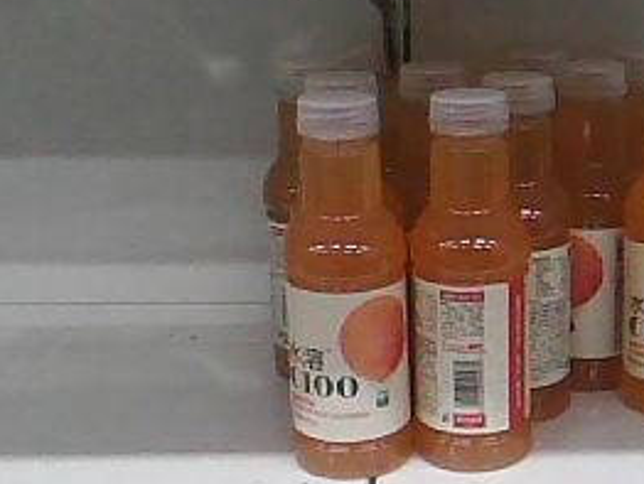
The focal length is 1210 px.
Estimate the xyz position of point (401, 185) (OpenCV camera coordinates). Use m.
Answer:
(0.042, -0.030, 0.643)

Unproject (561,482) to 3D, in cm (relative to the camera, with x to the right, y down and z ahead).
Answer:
(12.4, 12.6, 62.1)

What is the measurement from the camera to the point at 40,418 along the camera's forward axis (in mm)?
740

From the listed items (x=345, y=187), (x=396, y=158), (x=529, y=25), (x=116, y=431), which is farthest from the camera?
(x=529, y=25)

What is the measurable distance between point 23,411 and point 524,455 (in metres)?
0.30

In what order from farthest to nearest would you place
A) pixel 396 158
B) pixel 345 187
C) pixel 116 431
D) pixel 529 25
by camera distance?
pixel 529 25, pixel 116 431, pixel 396 158, pixel 345 187

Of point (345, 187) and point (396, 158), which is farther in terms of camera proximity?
point (396, 158)

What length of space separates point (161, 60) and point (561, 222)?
0.31 m

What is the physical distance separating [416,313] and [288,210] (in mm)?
137

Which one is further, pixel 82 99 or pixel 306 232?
pixel 82 99

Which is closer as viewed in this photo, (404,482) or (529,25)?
(404,482)

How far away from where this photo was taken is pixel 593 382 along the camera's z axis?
725 mm

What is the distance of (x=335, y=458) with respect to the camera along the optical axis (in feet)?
2.09

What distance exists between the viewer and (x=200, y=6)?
2.713ft

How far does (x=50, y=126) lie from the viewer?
2.825 feet

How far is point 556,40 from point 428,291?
269mm

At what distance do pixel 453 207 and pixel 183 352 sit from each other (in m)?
0.28

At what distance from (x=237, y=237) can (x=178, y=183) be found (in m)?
0.05

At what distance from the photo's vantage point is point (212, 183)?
0.86 metres

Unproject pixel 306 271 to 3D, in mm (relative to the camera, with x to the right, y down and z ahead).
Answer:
(-8, 15, 617)

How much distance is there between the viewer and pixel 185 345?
2.756ft

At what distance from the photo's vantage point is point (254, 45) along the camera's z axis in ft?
2.72

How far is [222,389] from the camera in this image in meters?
0.76
